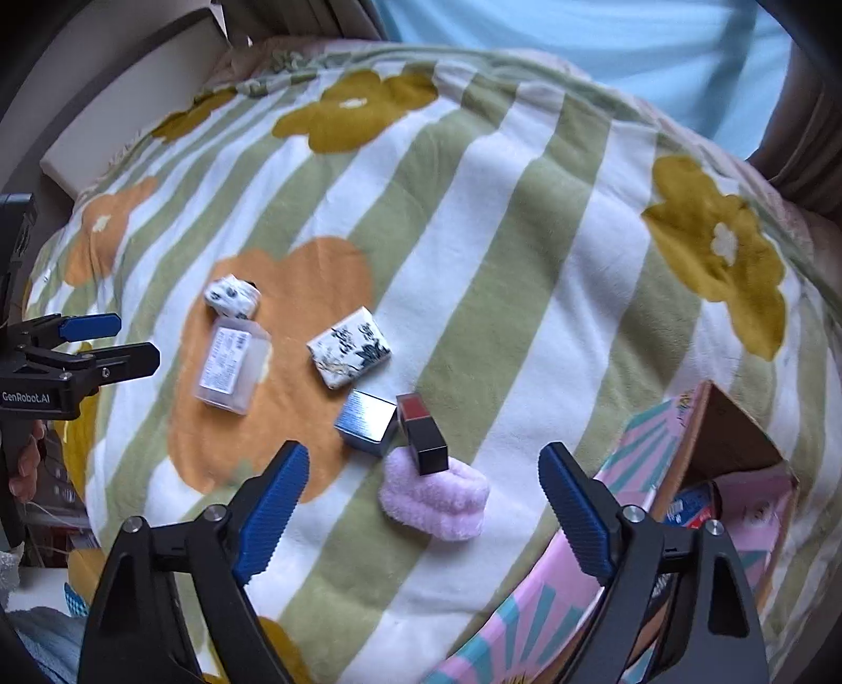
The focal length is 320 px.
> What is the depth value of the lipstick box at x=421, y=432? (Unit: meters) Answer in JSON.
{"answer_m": 0.214}
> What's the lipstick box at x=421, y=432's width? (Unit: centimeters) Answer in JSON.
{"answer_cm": 2.3}
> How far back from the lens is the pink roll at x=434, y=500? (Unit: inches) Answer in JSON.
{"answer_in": 7.8}
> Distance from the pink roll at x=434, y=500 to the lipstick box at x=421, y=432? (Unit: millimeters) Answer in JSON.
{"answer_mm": 47}
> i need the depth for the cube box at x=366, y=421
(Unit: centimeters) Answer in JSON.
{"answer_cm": 23.3}
